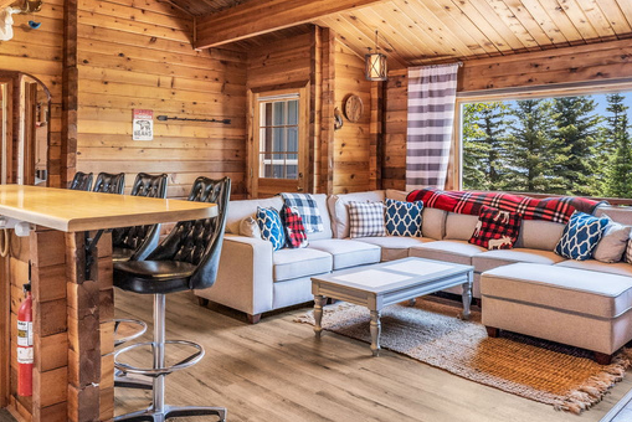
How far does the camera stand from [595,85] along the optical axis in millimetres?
4992

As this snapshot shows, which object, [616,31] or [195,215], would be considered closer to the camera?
[195,215]

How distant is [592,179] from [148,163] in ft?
18.9

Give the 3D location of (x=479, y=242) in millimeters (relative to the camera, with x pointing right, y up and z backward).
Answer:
(1479, -264, -5174)

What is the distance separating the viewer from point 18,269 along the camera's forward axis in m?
2.47

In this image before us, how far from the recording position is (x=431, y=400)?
2935 millimetres

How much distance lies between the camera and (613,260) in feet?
14.3

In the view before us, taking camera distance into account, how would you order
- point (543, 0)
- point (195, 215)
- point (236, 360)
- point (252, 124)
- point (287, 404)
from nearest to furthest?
point (195, 215) < point (287, 404) < point (236, 360) < point (543, 0) < point (252, 124)

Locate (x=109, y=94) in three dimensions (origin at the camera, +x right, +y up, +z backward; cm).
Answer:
(-218, 124, -585)

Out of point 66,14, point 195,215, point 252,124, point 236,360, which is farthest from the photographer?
point 252,124

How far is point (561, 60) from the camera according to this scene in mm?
5207

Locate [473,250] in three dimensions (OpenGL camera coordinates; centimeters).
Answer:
(136, -32, -496)

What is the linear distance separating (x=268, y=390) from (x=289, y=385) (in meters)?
0.12

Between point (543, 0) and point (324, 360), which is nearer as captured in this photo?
point (324, 360)

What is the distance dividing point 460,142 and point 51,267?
4.86m

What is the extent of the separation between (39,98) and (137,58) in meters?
1.09

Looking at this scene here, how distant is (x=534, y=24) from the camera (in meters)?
4.95

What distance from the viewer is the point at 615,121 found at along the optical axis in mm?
7369

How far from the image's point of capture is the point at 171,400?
289 centimetres

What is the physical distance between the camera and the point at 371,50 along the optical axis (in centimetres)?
629

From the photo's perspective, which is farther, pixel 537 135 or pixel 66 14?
pixel 537 135

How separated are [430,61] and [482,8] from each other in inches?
48.8

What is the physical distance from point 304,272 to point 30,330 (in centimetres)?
252
